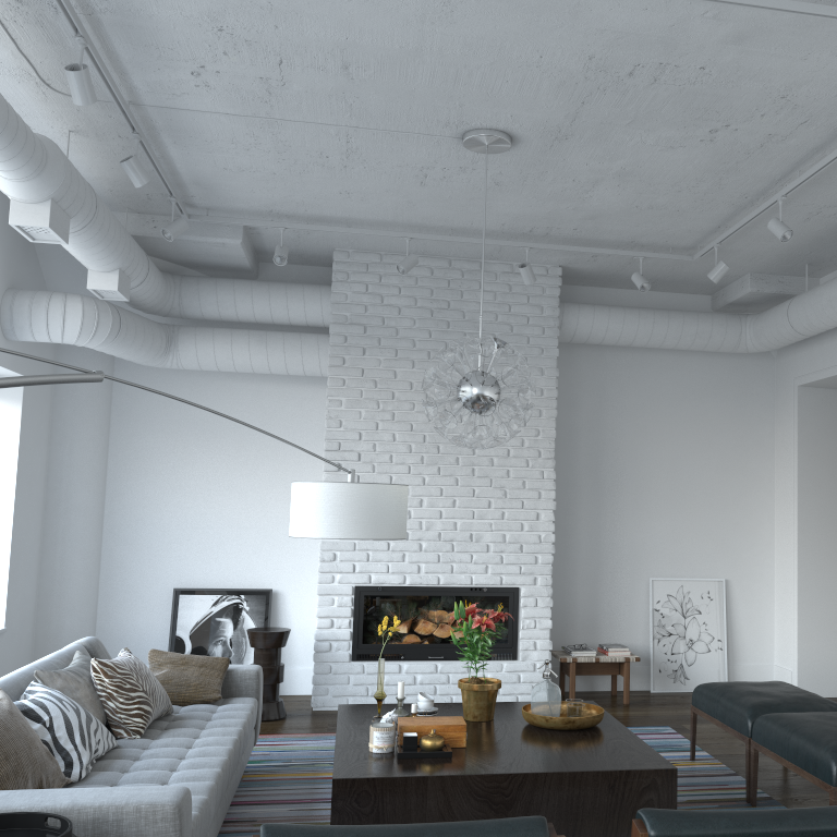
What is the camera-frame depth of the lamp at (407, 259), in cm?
629.9
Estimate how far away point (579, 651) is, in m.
7.216
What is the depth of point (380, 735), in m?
3.859
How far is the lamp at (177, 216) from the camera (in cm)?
562.8
